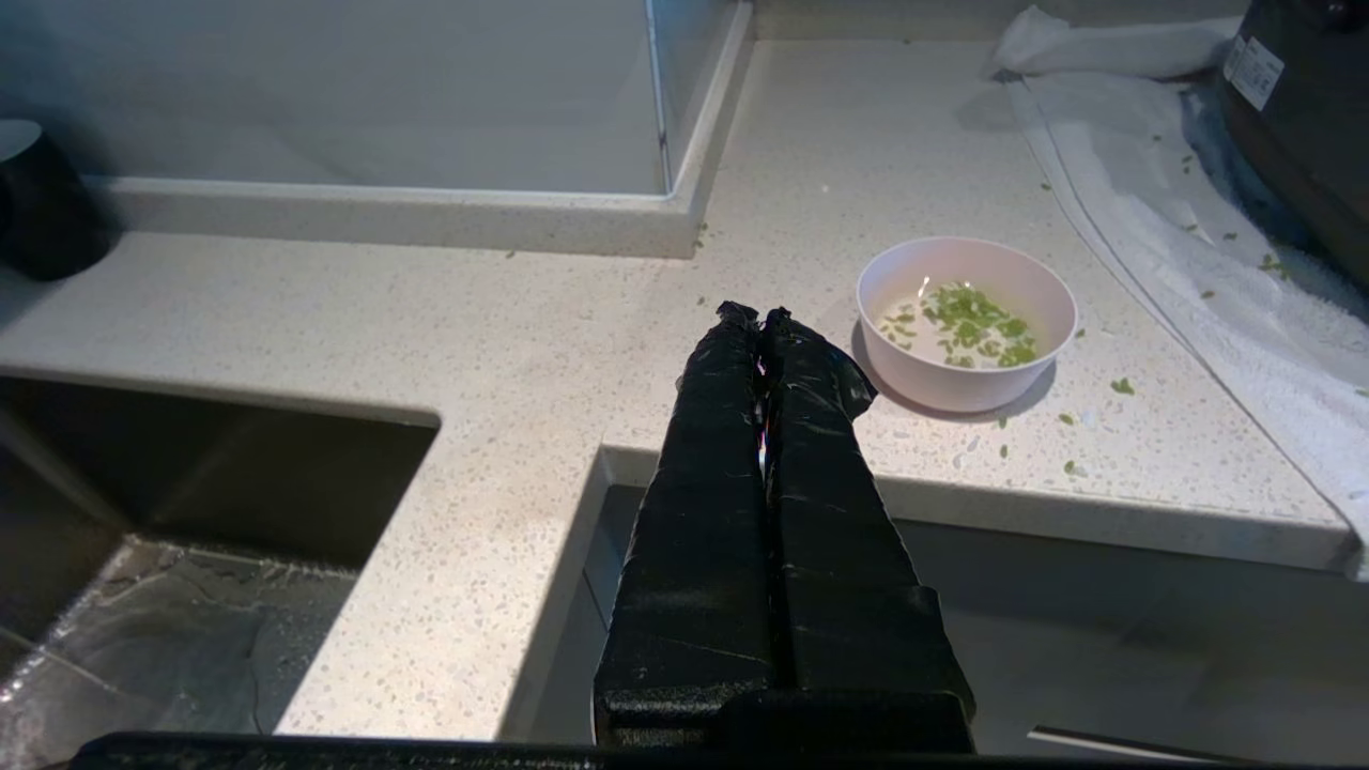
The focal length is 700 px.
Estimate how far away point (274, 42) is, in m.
0.461
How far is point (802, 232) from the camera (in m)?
0.527
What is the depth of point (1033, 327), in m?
0.413
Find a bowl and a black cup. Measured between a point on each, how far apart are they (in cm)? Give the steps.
Bowl: at (928, 263), depth ≈ 44.0 cm
Black cup: at (55, 231), depth ≈ 53.7 cm
Offset across the image ≈ 64.4 cm
Depth offset = 53.7 − 44.0 = 9.7 cm
Distance = √(offset across the image² + depth offset²) = √(64.4² + 9.7²) = 65.1 cm
